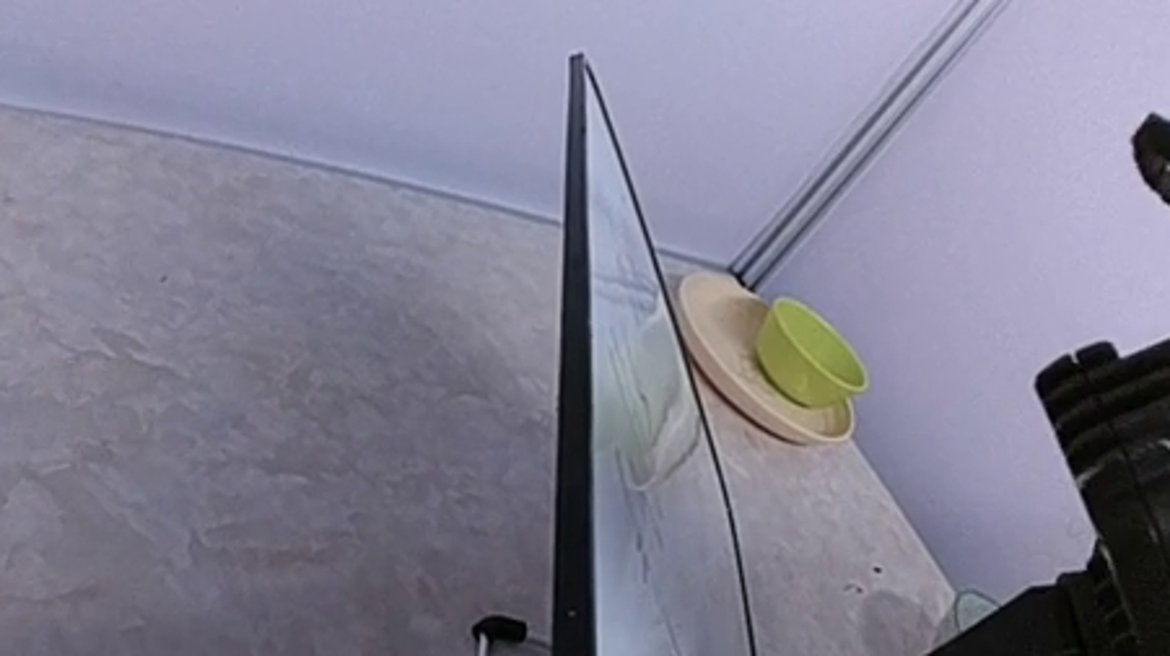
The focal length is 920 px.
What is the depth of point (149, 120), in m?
0.566
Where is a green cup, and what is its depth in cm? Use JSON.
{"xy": [810, 382], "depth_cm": 76.9}
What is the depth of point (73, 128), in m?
0.496
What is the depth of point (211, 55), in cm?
55.3
